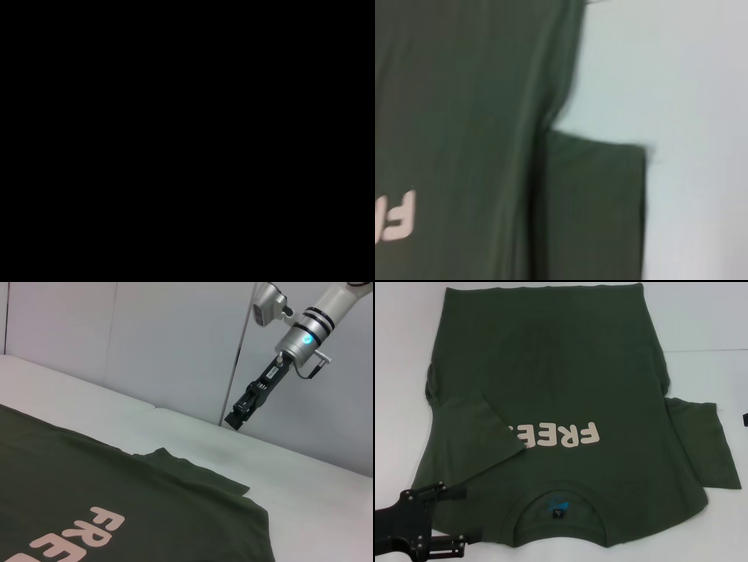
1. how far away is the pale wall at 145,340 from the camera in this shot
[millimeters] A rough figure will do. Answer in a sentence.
It's 927 mm away.
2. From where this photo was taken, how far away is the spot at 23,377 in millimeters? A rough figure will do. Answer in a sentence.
Its depth is about 923 mm.
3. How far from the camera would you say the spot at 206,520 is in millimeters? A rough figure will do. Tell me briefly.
Approximately 466 mm.
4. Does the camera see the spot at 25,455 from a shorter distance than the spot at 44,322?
Yes
